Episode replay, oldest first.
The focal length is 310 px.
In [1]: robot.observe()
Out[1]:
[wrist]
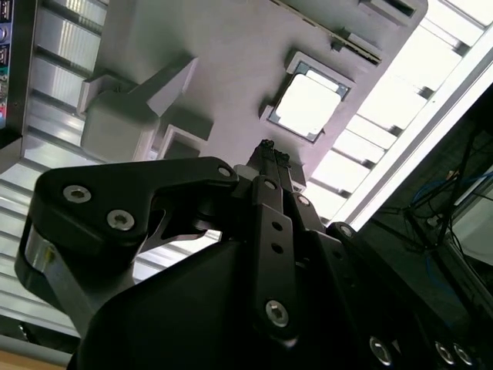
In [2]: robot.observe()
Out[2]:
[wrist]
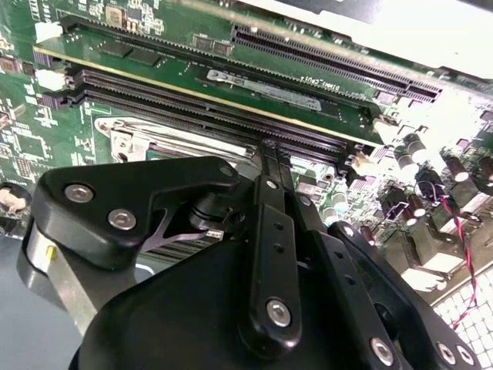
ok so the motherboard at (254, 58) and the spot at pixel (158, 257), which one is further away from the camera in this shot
spot at pixel (158, 257)
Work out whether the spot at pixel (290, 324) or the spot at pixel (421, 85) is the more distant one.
spot at pixel (421, 85)
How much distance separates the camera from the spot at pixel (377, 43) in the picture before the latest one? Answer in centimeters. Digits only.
23.8
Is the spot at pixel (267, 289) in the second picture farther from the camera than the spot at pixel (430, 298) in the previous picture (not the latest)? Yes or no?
no
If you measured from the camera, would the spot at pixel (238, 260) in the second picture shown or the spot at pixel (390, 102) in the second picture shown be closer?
spot at pixel (238, 260) in the second picture shown
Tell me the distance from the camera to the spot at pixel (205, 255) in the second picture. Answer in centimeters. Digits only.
7.8
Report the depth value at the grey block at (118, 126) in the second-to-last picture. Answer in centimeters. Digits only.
13.4
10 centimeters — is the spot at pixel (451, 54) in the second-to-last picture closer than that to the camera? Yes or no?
no
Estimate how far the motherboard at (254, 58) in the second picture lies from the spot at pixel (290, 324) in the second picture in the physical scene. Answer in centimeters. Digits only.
10.9
